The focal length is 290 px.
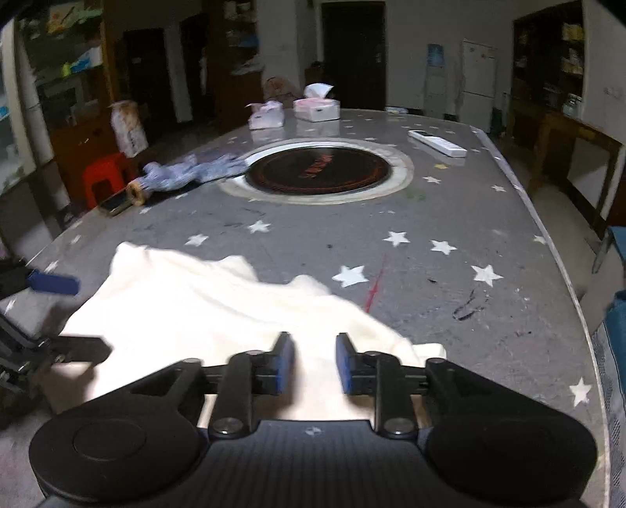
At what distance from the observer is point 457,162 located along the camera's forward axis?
0.456 meters

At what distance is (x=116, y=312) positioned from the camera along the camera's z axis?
15.9 centimetres

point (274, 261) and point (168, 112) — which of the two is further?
point (168, 112)

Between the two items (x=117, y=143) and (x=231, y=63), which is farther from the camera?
(x=231, y=63)

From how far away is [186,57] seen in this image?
3.329m

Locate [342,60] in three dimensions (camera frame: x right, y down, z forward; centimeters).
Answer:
(46.9, -334.1, 372.1)

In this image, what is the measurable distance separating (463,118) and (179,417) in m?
4.576

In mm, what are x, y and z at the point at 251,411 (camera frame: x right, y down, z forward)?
(-15, 34, 64)

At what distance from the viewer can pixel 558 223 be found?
1.545 metres

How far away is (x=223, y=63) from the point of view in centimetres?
287.6

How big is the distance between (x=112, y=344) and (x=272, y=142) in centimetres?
53.5

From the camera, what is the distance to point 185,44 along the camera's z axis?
3.192 m

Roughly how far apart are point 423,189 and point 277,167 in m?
0.235

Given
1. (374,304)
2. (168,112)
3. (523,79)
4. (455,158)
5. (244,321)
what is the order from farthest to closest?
(168,112), (523,79), (455,158), (374,304), (244,321)

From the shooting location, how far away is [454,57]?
3106mm

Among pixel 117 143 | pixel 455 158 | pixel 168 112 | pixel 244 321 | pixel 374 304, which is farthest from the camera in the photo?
pixel 168 112

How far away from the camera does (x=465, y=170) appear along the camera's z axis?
0.426 m

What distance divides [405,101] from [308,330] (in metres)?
4.860

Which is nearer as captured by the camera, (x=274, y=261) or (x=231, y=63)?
(x=274, y=261)

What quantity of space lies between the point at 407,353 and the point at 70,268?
37.7cm

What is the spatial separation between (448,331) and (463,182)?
11.63 inches

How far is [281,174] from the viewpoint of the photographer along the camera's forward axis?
43.2 centimetres

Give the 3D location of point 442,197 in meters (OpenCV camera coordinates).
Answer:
(0.168, -0.094, 0.342)
